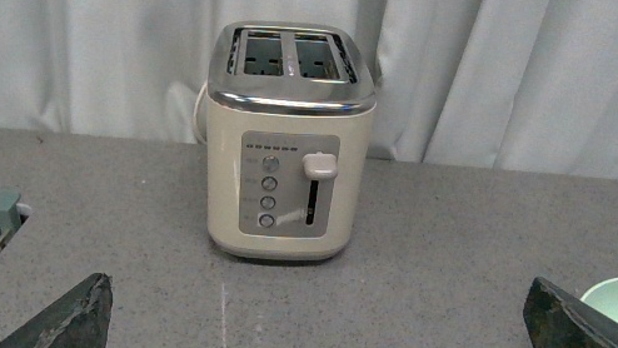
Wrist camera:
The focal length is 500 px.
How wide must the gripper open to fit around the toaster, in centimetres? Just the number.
14.1

